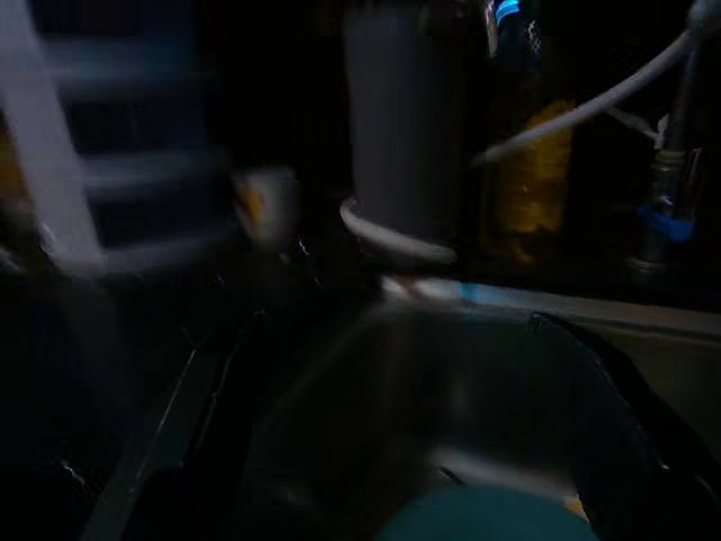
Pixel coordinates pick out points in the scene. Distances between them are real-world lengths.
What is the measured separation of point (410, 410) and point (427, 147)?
261 millimetres

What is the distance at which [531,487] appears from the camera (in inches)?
17.51

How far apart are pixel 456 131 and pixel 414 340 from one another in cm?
20.4

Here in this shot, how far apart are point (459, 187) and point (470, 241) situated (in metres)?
0.066

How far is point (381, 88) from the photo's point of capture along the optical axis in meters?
0.417

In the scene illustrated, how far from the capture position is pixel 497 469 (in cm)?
46.2

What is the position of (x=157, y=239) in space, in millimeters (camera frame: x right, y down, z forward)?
(-226, -27, 507)

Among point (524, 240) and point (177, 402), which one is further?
point (524, 240)

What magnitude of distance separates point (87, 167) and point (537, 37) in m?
0.452

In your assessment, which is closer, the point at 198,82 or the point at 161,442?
the point at 161,442

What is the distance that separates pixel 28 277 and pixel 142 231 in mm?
122

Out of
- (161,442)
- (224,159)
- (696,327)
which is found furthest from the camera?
(224,159)

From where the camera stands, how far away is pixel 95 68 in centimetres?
43.7

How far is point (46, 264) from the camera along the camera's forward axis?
1.681 feet

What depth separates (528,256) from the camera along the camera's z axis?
18.30 inches

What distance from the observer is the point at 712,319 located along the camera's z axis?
1.219ft

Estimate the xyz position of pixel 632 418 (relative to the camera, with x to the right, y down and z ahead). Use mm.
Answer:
(44, 25, 73)

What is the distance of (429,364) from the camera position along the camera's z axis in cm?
45.2

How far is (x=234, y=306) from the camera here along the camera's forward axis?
40.0cm

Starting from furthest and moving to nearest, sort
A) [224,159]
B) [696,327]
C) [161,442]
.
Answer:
[224,159], [696,327], [161,442]

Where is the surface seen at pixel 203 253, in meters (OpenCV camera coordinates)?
(-0.181, -0.013, 0.527)

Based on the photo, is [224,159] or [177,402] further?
[224,159]

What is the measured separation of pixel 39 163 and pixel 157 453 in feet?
1.669
